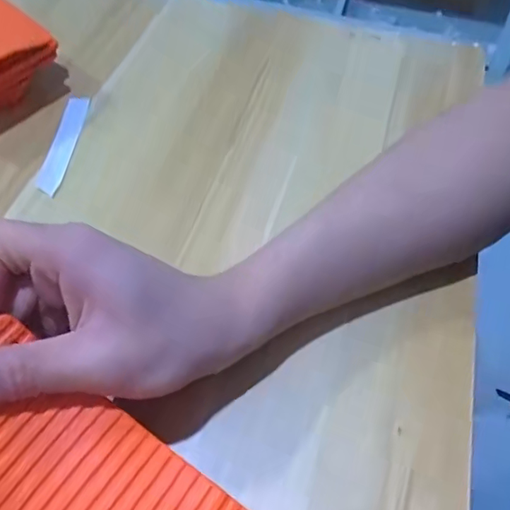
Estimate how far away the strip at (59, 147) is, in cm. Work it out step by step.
Opposite edges: (83, 97), (43, 192)
Physical span ~ 7.7 cm
Span in pixels = sqrt((83 - 43)**2 + (192 - 97)**2) = 103 px
Focal length ~ 520 px
Depth = focal length * physical span / span in pixels = 520 * 7.7 / 103 = 38.9 cm
